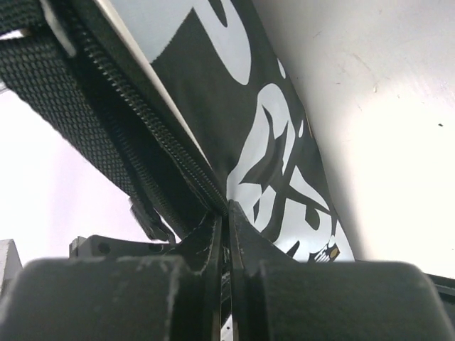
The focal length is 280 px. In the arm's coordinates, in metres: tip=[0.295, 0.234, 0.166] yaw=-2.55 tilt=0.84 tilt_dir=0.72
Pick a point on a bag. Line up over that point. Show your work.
Bag: at (180, 141)
Where the gripper would land: (379, 83)
Error right in the picture ≈ -0.008 m
Error up in the picture ≈ 0.057 m (measured parallel to the ground, though from here the point appears below the landing spot)
Picture right, in the arm's axes = (cos(yaw), sin(yaw)) = (cos(-2.55), sin(-2.55)) = (-0.830, -0.558)
Picture up, in the arm's axes = (-sin(yaw), cos(yaw)) = (0.558, -0.830)
Move = error right * picture right + error up * picture up = -0.008 * (-0.830, -0.558) + 0.057 * (0.558, -0.830) = (0.038, -0.043) m
Goal = tip + move = (0.295, 0.234) + (0.038, -0.043) = (0.333, 0.191) m
Distance to move = sqrt(0.038^2 + (-0.043)^2) = 0.057 m
Lined up to begin with (within 0.02 m)? 0.057 >= 0.02, so no
